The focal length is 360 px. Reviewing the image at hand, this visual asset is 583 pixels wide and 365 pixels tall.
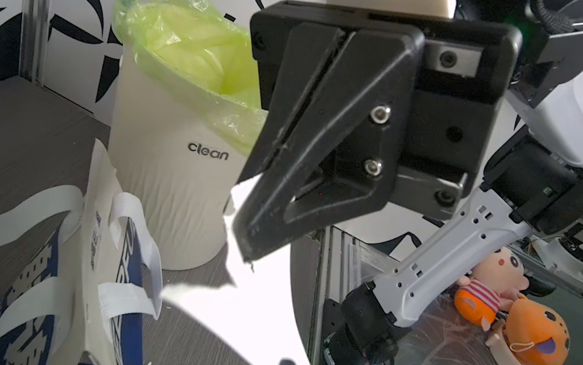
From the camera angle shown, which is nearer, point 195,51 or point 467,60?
point 467,60

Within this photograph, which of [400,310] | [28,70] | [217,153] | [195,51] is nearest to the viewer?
[217,153]

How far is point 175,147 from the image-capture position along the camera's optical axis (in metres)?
0.41

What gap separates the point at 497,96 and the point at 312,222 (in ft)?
0.25

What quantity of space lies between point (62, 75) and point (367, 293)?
0.75 m

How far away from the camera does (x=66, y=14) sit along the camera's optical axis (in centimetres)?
69.9

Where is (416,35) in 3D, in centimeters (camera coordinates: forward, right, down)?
(12.2, 4.1, -4.6)

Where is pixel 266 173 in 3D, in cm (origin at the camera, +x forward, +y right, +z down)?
(10.3, -0.7, -0.2)

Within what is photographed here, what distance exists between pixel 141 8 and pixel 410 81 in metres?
0.41

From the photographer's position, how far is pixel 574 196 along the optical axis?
1.275ft

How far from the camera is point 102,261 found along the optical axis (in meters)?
0.27

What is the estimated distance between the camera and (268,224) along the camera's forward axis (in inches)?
4.05

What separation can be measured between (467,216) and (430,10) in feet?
1.22

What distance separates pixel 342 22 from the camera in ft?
0.42

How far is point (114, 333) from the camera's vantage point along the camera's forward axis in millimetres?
269

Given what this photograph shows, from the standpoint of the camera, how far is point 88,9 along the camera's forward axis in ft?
2.26

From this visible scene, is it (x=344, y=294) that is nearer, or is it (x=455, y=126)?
(x=455, y=126)

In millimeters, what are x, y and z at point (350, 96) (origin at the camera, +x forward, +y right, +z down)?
(111, 18, -24)

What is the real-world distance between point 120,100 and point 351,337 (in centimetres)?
43.7

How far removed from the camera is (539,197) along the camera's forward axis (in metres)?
0.41

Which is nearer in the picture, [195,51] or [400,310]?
[400,310]

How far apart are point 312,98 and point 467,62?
5.9 centimetres

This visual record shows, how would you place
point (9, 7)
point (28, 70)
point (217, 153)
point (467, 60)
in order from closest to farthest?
point (467, 60) < point (217, 153) < point (9, 7) < point (28, 70)
